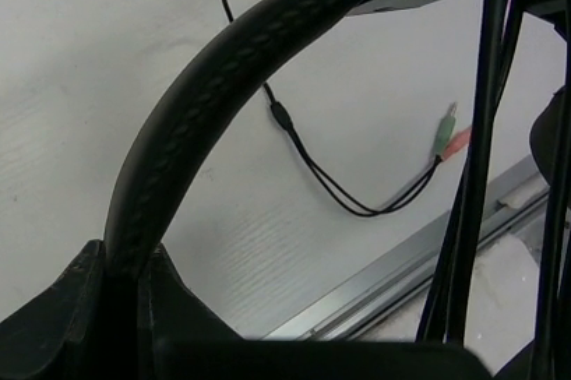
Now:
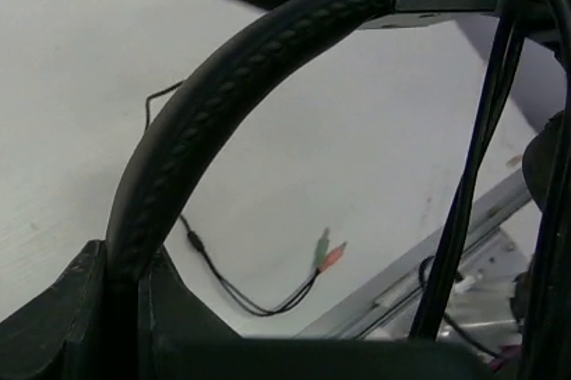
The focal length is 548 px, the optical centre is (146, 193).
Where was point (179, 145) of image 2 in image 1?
moved
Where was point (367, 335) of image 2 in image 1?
[496, 244]
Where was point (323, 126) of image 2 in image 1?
out of view
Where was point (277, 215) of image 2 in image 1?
[388, 85]
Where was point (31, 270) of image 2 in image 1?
[64, 152]
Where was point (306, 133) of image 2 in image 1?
out of view
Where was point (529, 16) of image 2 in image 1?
moved
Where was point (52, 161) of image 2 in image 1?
[89, 3]
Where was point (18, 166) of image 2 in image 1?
[44, 10]
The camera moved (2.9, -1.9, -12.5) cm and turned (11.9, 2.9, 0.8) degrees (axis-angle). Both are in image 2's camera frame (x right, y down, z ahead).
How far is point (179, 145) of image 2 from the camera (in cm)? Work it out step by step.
In image 1: it moved, so can't triangulate
Depth by eye ≈ 11.1 cm
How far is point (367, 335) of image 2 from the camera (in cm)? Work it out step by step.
In image 1: (496, 244)
Lens distortion: small
Corrected for the turn = (496, 244) rotated by (-11.9, -2.9, -0.8) degrees = (473, 354)
Shift in x = 473 - 367 = 106 px
Pixels from centre = 473 - 146 = 327 px
Depth = (focal length * move right - pixels from centre * move ahead) / shift = (548 * 2.9 - 327 * (-12.5)) / 106 = (1589.2 - (-4087.5)) / 106 = 5676.7 / 106 = 53.6 cm
